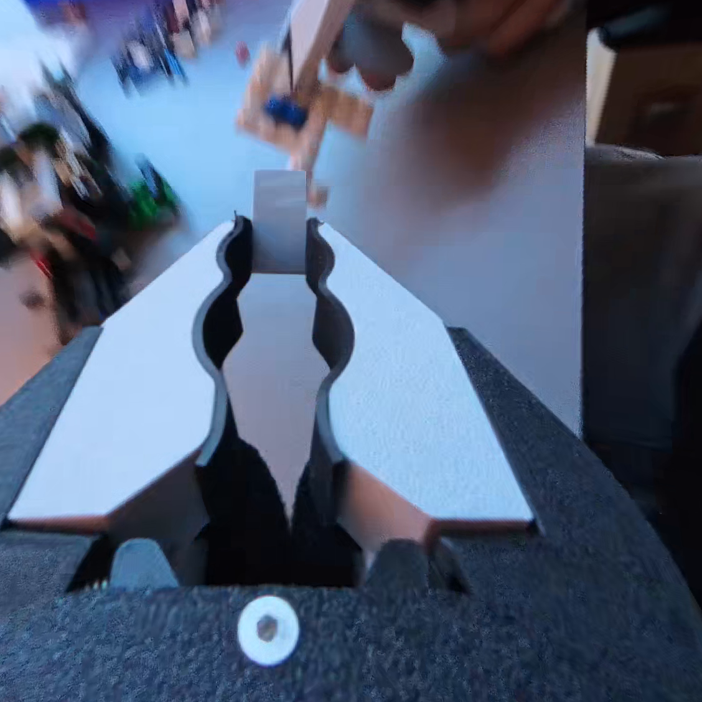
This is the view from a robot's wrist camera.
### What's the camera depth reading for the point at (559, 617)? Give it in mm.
63 mm

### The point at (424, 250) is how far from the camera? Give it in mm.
224 mm

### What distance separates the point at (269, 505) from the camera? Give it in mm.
197 mm

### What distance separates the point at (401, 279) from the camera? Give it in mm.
221 mm

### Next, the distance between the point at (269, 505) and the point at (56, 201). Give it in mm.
174 mm

